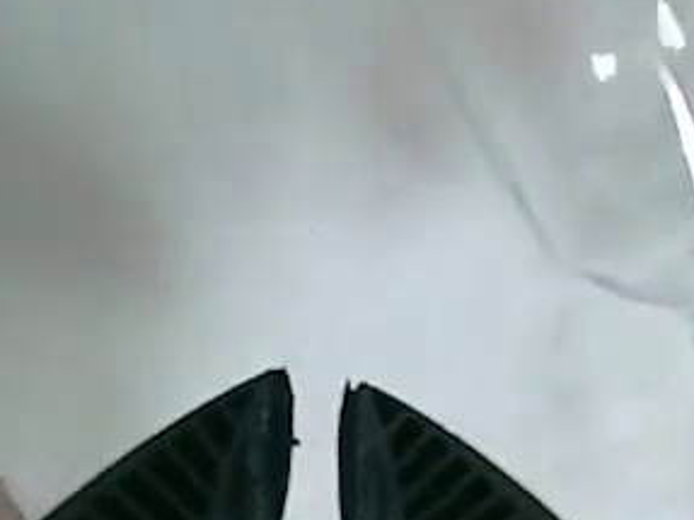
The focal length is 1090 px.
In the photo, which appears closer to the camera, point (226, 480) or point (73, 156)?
point (226, 480)

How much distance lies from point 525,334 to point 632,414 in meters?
0.025

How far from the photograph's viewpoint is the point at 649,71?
0.535ft

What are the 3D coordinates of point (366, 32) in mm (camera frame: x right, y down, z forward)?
(3, -33, 161)

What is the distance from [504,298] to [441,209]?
19 mm

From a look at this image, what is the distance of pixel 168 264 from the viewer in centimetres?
17.5

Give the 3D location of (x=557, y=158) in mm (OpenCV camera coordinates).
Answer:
(32, -16, 168)

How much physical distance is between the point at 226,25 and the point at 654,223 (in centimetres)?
7.3

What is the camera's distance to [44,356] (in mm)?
184

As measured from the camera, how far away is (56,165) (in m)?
0.167

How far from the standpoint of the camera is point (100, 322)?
0.181 metres

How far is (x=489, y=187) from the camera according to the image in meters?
0.171

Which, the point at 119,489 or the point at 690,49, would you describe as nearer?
the point at 119,489

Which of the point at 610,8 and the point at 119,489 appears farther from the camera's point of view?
the point at 610,8

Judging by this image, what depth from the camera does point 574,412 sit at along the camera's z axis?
0.187 metres

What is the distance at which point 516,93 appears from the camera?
165 millimetres

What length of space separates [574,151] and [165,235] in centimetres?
6.5

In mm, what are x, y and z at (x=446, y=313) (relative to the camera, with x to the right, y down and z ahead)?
(16, 9, 179)

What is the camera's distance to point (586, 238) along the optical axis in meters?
0.173

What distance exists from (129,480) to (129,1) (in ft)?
0.241

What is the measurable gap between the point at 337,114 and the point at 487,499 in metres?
0.072
